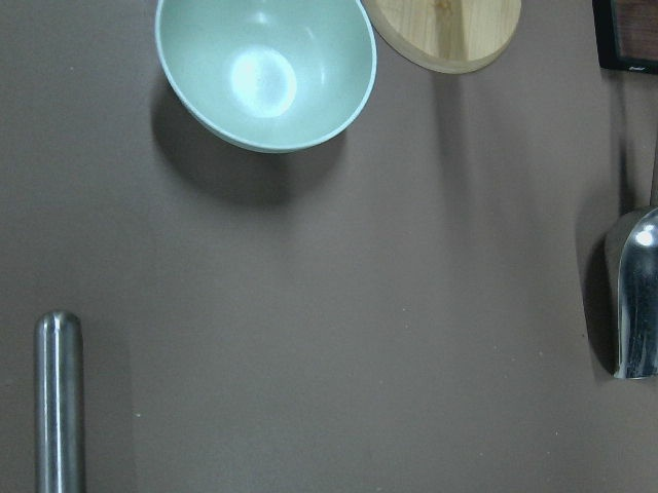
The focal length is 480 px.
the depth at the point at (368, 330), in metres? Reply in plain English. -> From where the picture was taken, the point at (368, 330) is about 0.341 metres away.
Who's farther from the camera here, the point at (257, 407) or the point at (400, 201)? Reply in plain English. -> Of the two, the point at (257, 407) and the point at (400, 201), the farther is the point at (400, 201).
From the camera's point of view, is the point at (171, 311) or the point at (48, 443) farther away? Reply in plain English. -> Comparing how far the point at (48, 443) and the point at (171, 311) are from the camera, the farther is the point at (171, 311).
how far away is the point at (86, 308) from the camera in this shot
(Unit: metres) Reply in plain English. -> The point at (86, 308) is at a depth of 0.290 metres.
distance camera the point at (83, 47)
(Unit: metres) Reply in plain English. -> The point at (83, 47) lies at roughly 0.306 metres from the camera.
